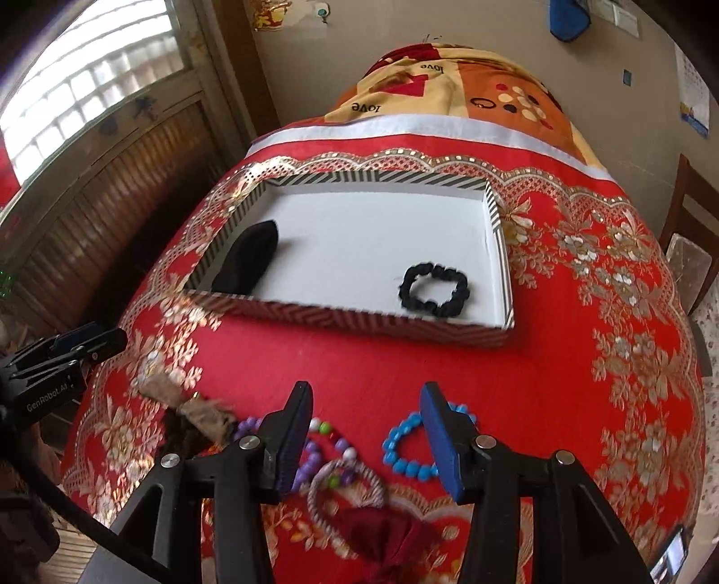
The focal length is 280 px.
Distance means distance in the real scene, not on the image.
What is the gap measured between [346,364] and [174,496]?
7.28 inches

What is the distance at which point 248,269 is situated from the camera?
278 mm

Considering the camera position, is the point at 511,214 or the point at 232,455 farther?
the point at 511,214

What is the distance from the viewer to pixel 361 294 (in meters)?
0.27

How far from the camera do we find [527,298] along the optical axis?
23.9cm

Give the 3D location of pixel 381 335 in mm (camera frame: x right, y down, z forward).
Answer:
(17, 14, 239)

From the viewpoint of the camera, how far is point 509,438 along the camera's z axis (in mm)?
175

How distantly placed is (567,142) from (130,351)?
78.3 cm

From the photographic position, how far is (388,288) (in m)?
0.26

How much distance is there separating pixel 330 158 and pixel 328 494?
44.2cm

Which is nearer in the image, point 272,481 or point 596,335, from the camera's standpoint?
point 272,481

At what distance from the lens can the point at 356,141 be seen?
39.0cm

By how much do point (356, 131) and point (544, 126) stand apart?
0.35 metres

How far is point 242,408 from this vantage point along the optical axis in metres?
0.22

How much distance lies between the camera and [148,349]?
27.2cm

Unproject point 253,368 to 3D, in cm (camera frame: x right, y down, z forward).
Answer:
(-9.9, 4.6, 23.8)

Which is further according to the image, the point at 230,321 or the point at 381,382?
the point at 230,321

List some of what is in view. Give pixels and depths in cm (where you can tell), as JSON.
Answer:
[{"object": "black pouch", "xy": [250, 263], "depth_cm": 28.1}, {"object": "black scrunchie", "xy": [434, 292], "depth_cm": 25.3}, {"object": "blue bead bracelet", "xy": [416, 449]}, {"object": "red tabletop", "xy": [562, 382], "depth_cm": 18.8}, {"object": "striped tray", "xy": [360, 317], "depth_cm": 21.7}, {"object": "blanket", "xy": [450, 77]}]
